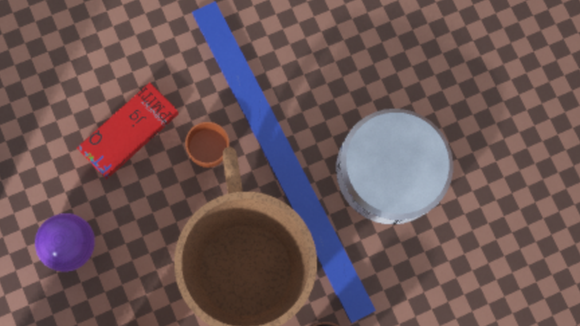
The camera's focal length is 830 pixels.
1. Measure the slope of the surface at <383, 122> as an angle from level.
around 1 degree
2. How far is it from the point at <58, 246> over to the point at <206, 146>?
around 13.5 cm
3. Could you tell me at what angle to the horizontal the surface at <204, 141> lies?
around 0 degrees
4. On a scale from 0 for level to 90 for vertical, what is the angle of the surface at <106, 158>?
around 0 degrees
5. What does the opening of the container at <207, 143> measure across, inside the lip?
around 3.0 cm
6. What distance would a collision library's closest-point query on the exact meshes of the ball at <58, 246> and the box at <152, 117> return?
around 3.6 cm
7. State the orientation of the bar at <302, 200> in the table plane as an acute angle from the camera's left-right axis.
around 63 degrees
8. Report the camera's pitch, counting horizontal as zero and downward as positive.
around 79 degrees
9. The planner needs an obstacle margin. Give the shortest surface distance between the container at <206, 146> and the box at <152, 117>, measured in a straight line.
around 2.0 cm
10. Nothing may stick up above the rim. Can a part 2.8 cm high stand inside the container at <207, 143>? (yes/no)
no
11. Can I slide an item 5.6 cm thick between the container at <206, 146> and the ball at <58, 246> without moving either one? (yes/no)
yes
